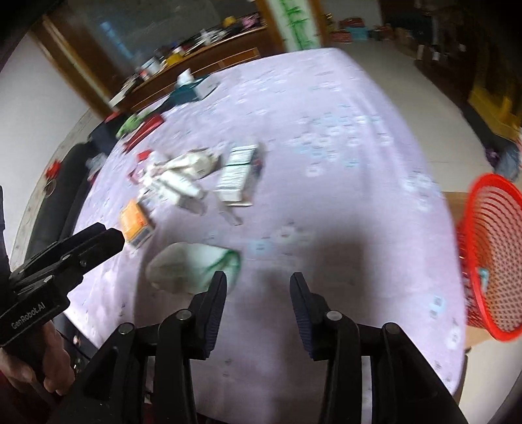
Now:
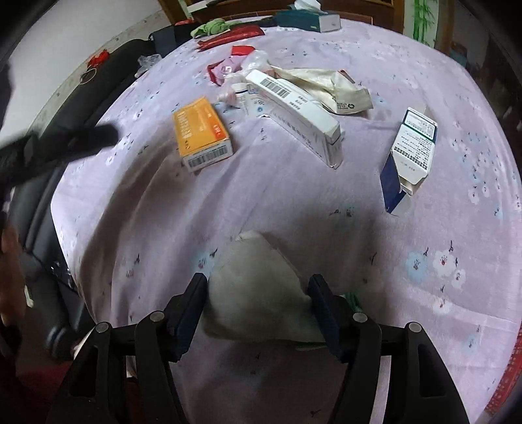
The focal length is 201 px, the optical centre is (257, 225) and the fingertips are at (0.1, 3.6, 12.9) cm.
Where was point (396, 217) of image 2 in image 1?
[239, 225]
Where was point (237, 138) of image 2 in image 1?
[154, 220]
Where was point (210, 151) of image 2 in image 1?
[141, 234]
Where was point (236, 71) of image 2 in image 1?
[144, 174]
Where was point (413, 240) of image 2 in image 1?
[254, 233]
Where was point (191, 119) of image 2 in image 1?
[128, 218]
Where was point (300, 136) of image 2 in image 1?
[183, 204]
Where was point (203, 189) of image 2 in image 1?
[144, 256]
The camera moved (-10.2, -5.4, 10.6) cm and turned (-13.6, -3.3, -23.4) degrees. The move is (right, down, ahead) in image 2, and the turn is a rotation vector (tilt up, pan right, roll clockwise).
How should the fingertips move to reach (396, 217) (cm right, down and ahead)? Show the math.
Same point in image 1: (239, 225)
Lens distortion: too large to triangulate
Depth by eye ~ 12.8 cm
Right of the camera ~ 10.8 cm
Down from the camera ~ -0.6 cm
Offset = (right, down, depth) - fingertips = (10.8, -0.6, 12.8) - (0.1, 3.6, 12.9) = (10.7, -4.2, -0.1) cm
Between the fingers? no
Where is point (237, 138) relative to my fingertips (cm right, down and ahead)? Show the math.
Same point in image 1: (154, 220)
Lens distortion: too large to triangulate
Depth by eye ~ 18.9 cm
Right of the camera ~ -1.9 cm
Down from the camera ~ -8.7 cm
Offset = (right, down, depth) - fingertips = (-1.9, -8.7, 18.9) - (0.1, 3.6, 12.9) = (-2.0, -12.3, 6.0) cm
Between the fingers? no
